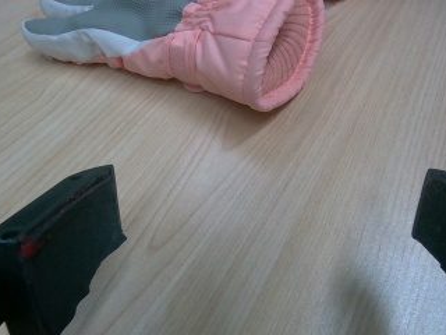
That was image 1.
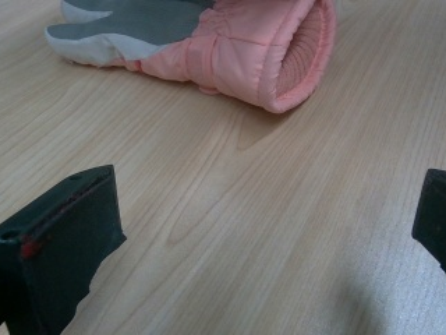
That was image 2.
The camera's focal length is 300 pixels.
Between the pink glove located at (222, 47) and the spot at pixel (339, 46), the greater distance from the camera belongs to the spot at pixel (339, 46).
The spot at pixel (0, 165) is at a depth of 0.174 m.
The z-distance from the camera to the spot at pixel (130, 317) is 0.117 m.
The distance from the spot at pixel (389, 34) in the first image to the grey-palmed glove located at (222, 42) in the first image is 0.130 m.
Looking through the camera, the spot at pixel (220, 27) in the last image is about 0.158 m away.
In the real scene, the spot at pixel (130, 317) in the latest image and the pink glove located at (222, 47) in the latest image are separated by 0.130 m, point to point.
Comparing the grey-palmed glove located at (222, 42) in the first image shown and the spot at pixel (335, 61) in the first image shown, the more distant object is the spot at pixel (335, 61) in the first image shown.
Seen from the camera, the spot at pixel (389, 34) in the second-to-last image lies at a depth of 0.199 m.
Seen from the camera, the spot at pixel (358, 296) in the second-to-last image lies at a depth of 0.108 m.
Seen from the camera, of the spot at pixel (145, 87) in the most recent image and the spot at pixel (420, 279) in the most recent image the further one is the spot at pixel (145, 87) in the most recent image.
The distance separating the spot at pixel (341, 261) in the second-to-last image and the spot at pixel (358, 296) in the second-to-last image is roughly 0.013 m.
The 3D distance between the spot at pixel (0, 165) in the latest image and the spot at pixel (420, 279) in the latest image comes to 0.213 m.
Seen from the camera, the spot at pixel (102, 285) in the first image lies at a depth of 0.121 m.
